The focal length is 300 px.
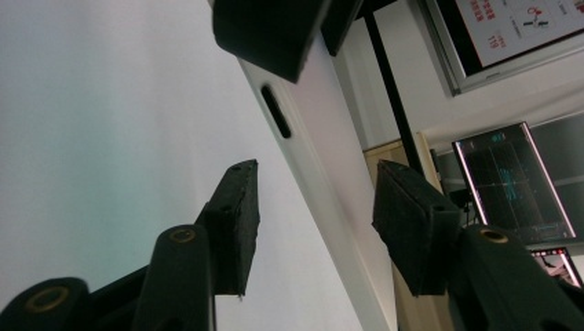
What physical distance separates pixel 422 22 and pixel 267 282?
4.979 ft

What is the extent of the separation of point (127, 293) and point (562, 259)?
188.3cm

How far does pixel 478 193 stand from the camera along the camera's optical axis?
1.569 m

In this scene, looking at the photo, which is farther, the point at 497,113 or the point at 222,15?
the point at 497,113

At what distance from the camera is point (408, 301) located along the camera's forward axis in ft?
4.288

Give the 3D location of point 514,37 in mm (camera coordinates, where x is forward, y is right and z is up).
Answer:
(1188, 893, 508)

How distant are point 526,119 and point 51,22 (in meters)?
1.884

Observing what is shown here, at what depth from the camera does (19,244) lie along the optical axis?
0.123m

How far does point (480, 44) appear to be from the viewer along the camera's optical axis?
124.3 cm

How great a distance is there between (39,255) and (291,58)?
0.139 meters

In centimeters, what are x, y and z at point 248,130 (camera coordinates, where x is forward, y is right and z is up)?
(30.8, -4.4, 3.5)

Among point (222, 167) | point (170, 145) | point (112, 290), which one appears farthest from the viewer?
point (222, 167)

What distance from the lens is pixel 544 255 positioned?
1.403 metres

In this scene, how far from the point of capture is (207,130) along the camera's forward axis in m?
0.250

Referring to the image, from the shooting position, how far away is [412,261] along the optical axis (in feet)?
0.254

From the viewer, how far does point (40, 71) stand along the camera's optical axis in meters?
0.149

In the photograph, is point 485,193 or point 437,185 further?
point 485,193
